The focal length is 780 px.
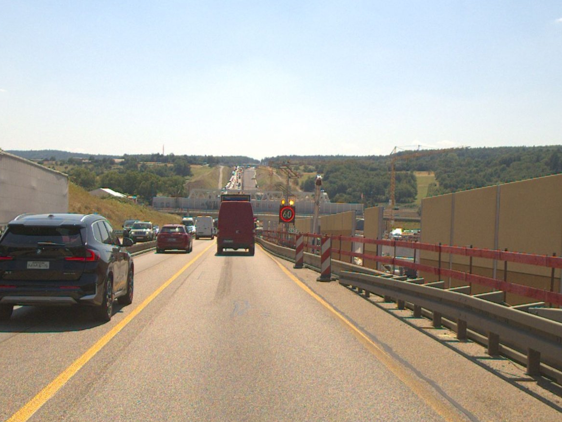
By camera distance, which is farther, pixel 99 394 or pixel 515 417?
pixel 99 394

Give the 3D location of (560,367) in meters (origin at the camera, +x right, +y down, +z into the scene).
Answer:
(2.88, 1.54, 8.17)

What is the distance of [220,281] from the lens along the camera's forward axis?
2055 centimetres

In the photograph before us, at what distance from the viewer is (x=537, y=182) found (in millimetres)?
21449

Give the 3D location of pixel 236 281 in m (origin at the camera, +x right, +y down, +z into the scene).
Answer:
(-1.18, 1.78, 20.58)

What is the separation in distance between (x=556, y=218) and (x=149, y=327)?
12490mm

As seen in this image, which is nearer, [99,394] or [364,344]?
[99,394]

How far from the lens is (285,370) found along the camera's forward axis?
8.25 meters

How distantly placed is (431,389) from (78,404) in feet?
10.6

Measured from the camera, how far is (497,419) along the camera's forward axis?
20.7 feet

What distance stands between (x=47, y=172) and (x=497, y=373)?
32.1 metres

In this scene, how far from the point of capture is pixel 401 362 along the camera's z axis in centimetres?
881

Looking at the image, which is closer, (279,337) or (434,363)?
(434,363)

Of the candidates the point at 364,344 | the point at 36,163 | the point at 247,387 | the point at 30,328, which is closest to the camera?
the point at 247,387

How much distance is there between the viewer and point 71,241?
10856 mm

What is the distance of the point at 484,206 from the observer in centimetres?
2581

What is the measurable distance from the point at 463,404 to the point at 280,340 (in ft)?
12.6

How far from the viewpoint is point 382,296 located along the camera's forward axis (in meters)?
17.3

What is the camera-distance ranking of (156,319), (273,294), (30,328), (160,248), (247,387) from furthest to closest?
(160,248) → (273,294) → (156,319) → (30,328) → (247,387)

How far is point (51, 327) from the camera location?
1123cm

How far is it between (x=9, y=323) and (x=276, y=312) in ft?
14.7

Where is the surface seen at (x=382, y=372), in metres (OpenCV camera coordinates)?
(1.06, 1.61, 8.20)

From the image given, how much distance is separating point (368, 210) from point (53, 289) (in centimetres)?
3828
